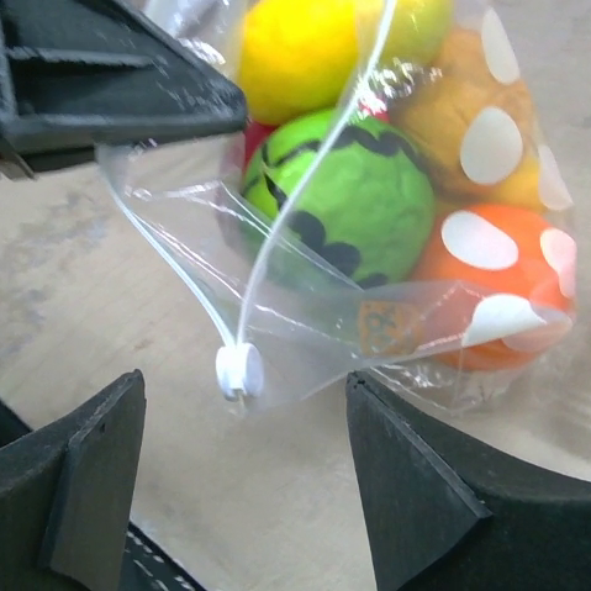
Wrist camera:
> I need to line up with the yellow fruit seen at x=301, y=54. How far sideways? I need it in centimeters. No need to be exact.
right 2 cm
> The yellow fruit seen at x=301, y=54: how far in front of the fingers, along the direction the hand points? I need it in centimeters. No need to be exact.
about 14 cm
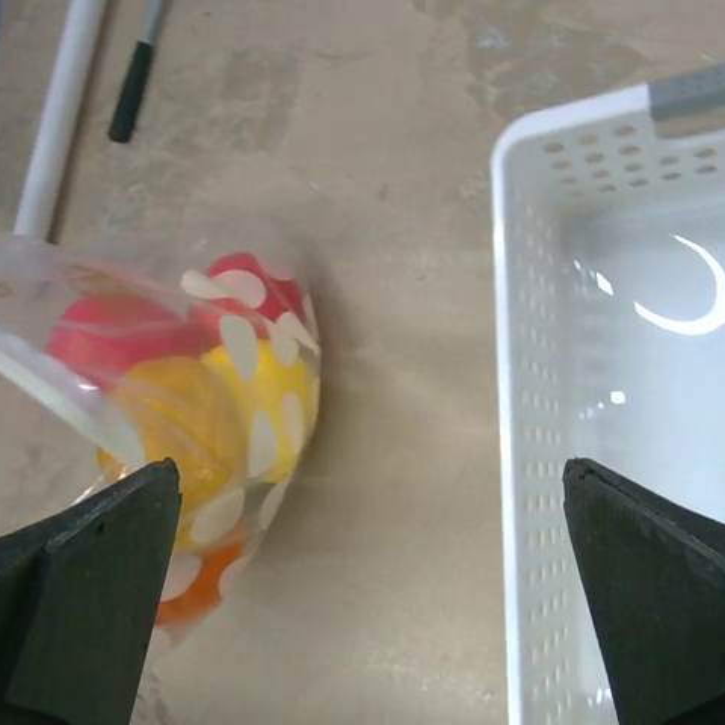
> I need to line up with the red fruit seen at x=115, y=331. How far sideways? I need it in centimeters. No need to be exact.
left 11 cm
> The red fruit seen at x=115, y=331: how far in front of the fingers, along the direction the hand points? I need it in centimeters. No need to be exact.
about 12 cm
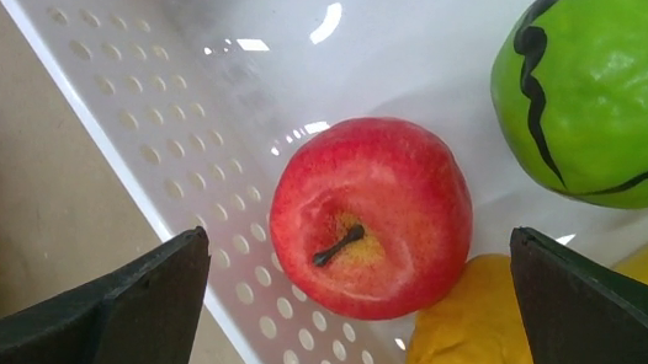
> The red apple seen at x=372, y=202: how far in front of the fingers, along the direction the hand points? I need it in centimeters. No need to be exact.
about 3 cm
